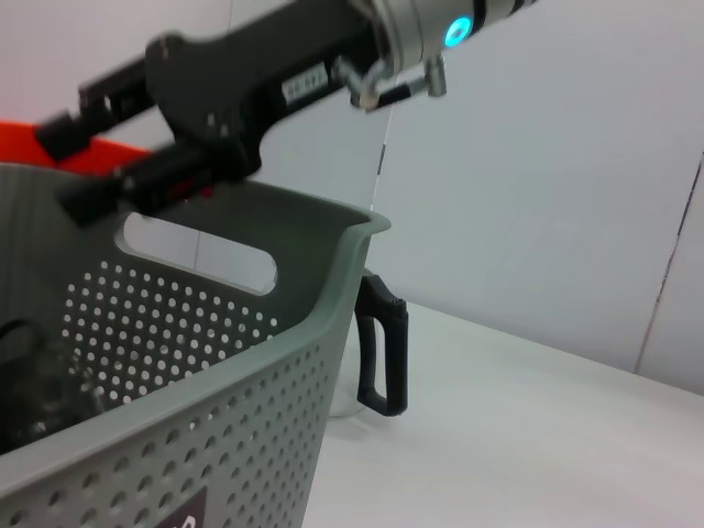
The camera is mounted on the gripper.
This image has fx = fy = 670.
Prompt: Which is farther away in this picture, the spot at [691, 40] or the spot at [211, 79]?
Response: spot at [691, 40]

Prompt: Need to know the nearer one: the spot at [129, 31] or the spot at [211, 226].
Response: spot at [211, 226]

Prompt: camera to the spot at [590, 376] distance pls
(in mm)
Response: 772

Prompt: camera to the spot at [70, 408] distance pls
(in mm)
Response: 428

